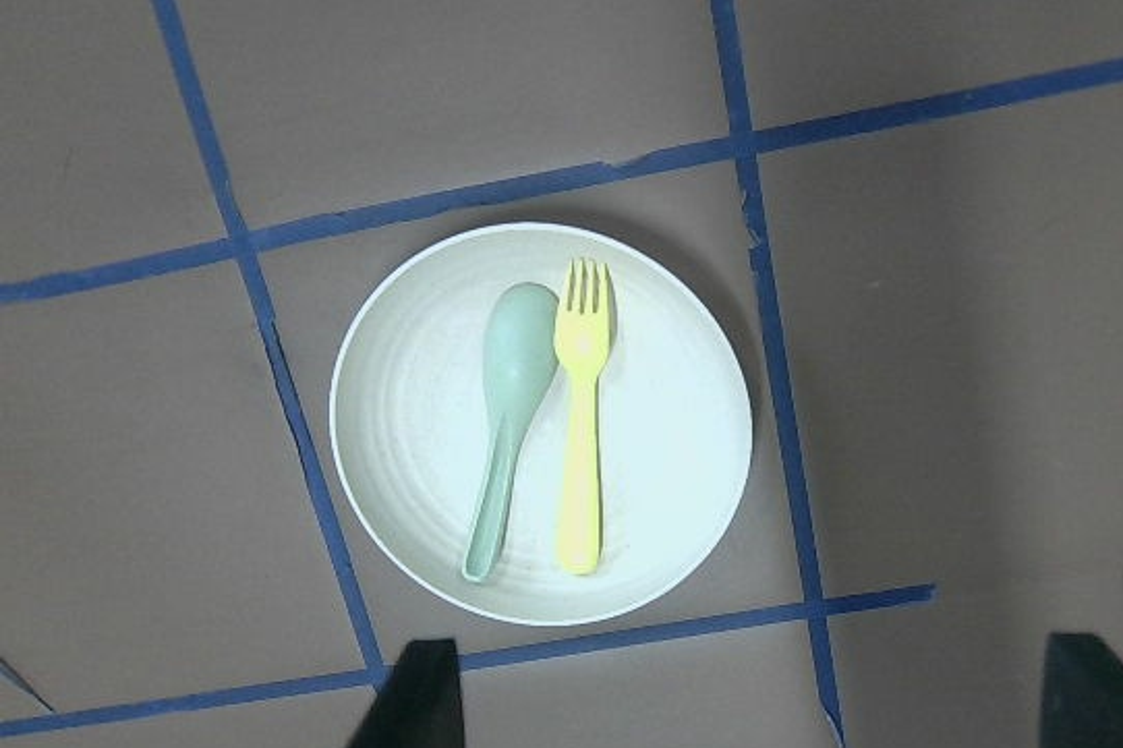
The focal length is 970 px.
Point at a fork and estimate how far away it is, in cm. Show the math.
Pixel: (583, 315)
Edge pixels: (572, 572), (584, 260)
Size in pixels = √((584 − 572)² + (572 − 260)²) = 312 px
True size ≈ 15.5 cm
Depth = focal length × true size ÷ size in pixels = 970 × 15.5 ÷ 312 = 48.2 cm
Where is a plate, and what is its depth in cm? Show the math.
Pixel: (407, 382)
Edge pixels: (391, 276), (688, 573)
Size in pixels = √((688 − 391)² + (573 − 276)²) = 420 px
True size ≈ 19.8 cm
Depth = focal length × true size ÷ size in pixels = 970 × 19.8 ÷ 420 = 45.7 cm
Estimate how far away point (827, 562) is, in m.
0.50
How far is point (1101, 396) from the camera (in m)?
0.47
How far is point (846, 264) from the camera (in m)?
0.45
